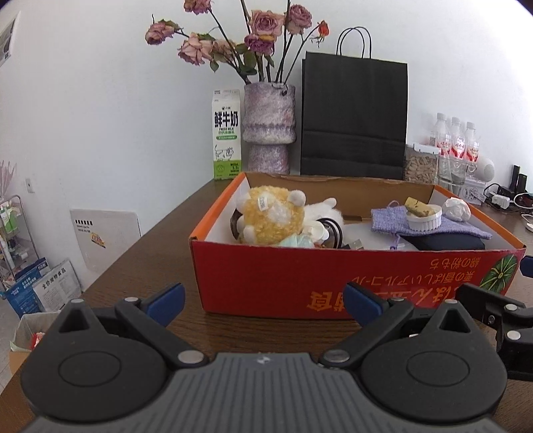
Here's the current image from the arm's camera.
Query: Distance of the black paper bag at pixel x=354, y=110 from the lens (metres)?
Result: about 0.52 m
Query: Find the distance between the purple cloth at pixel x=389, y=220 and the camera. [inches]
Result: about 10 in
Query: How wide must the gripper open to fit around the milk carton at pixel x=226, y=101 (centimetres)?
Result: about 7 cm
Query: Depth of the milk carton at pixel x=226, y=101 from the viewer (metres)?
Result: about 0.56 m
